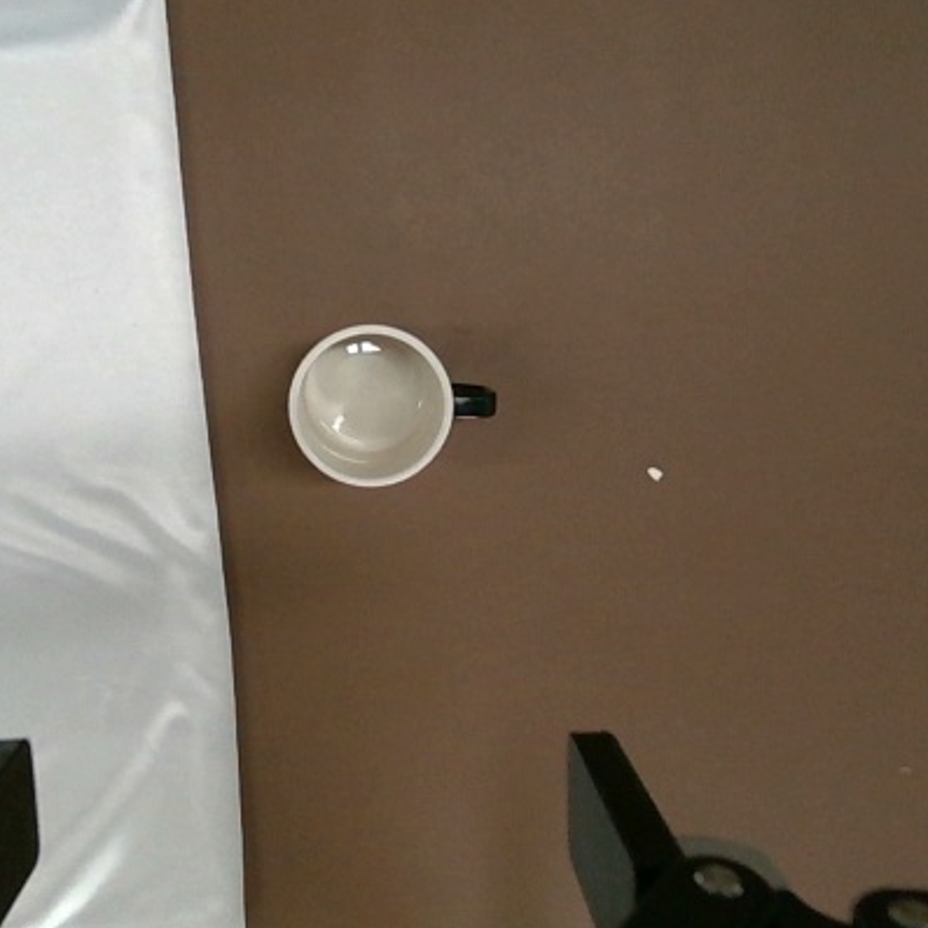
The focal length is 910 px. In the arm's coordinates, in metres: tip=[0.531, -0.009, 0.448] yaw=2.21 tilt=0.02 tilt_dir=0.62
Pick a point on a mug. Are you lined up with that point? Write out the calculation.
Mug: at (375, 403)
Going straight down, the gripper lands at: (340, 422)
Error right in the image ≈ 0.023 m
Error up in the image ≈ 0.012 m
Image right, in the arm's axes = (cos(yaw), sin(yaw)) = (cos(2.21), sin(2.21)) = (-0.597, 0.803)
Image up, in the arm's axes = (-sin(yaw), cos(yaw)) = (-0.803, -0.597)
Move = error right × image right + error up × image up = 0.023 × (-0.597, 0.803) + 0.012 × (-0.803, -0.597) = (-0.023, 0.011) m
Target = tip + move = (0.531, -0.009) + (-0.023, 0.011) = (0.508, 0.002) m
Length of the move = √((-0.023)² + 0.011²) = 0.025 m
Lined up (within 0.02 m)? 0.025 ≥ 0.02, so no
